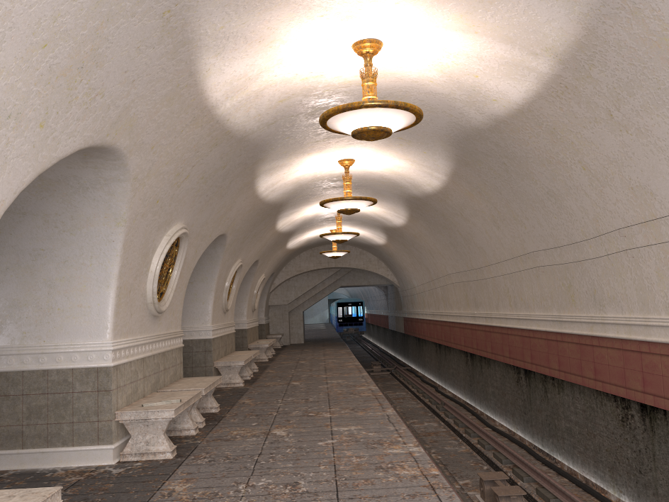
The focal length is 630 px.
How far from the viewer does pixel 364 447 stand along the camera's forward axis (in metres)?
6.55

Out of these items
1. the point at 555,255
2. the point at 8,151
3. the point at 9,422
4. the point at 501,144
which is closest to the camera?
the point at 8,151

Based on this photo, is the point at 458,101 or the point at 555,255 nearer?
the point at 458,101

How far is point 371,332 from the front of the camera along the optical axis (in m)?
43.7

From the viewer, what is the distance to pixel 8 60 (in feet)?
11.1

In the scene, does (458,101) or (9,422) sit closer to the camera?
(9,422)

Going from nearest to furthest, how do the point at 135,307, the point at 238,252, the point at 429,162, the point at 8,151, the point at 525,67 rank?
the point at 8,151 < the point at 525,67 < the point at 135,307 < the point at 429,162 < the point at 238,252

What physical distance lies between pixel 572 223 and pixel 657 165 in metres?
2.22

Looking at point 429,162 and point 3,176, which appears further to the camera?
point 429,162

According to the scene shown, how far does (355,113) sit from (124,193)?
2.31 meters

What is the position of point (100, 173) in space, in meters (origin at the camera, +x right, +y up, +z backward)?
(-2.12, 0.70, -5.72)

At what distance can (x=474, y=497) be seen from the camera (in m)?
8.41

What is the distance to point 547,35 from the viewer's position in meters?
5.25

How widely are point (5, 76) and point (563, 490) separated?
23.3ft

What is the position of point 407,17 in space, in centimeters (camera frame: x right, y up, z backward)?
(64, 207, -556)

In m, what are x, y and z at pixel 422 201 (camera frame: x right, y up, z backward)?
(1.79, 1.01, -12.84)

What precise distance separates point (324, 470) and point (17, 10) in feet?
14.3

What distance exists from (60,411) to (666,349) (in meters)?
6.12

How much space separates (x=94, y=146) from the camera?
488cm

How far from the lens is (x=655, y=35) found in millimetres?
4483

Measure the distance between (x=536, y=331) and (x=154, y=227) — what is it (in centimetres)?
618

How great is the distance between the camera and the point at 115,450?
21.1ft

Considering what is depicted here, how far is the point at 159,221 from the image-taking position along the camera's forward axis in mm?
7264
